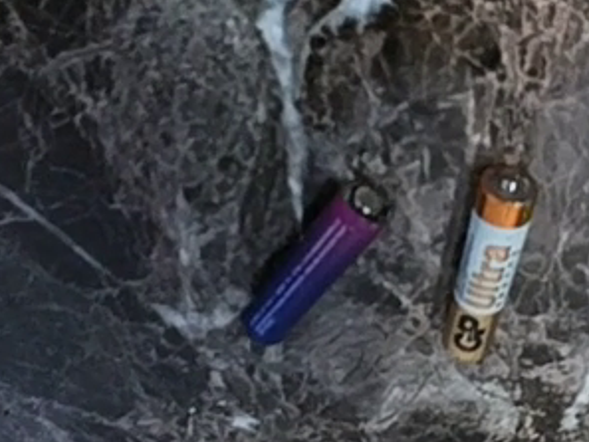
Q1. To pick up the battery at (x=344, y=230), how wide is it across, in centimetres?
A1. 1.0

